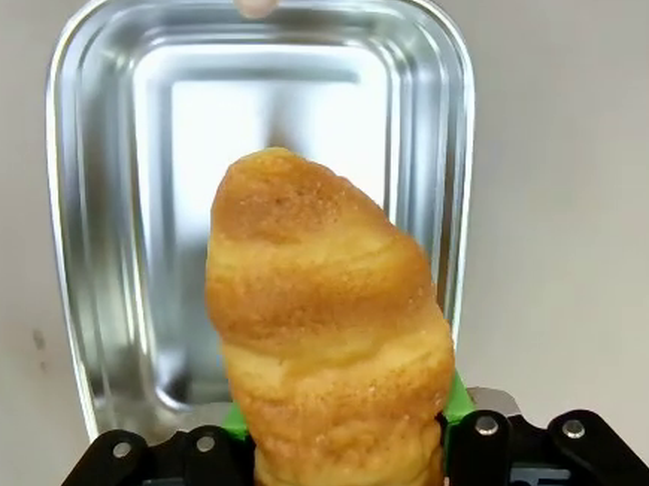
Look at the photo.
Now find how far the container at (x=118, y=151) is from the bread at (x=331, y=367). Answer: approximately 134 millimeters
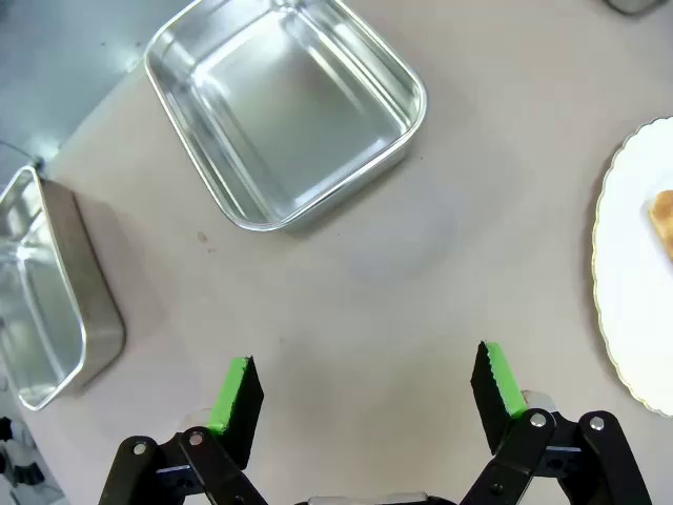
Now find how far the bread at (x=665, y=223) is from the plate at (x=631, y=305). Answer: approximately 60 millimeters
